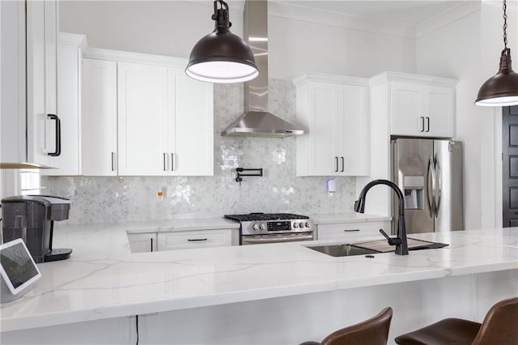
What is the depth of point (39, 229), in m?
1.678
